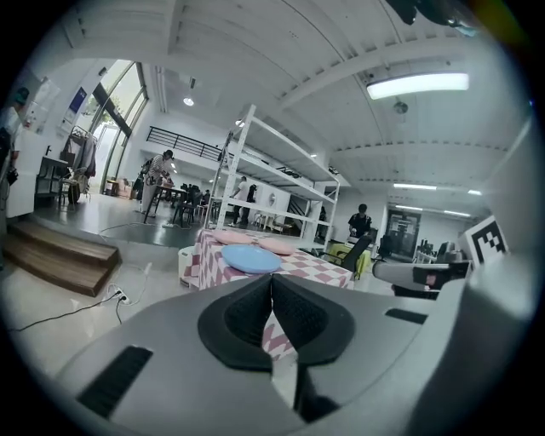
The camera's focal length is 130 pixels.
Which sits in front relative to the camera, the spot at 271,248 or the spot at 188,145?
That's the spot at 271,248.
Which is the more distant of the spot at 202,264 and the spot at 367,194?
I'd go with the spot at 367,194.
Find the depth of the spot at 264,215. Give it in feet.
Depth: 16.7 feet.
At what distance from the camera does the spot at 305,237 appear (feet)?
Somewhere near 8.8 feet.
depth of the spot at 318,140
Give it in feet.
Roughly 8.2 feet.
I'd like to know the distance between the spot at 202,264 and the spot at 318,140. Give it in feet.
Around 10.0 feet.
